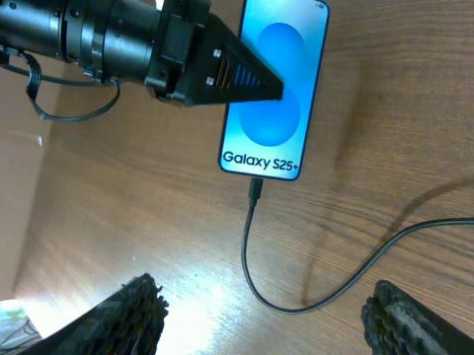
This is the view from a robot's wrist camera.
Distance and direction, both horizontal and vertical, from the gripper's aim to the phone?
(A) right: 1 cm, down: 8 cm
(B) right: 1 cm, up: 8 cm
B
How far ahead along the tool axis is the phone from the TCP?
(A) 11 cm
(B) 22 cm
B
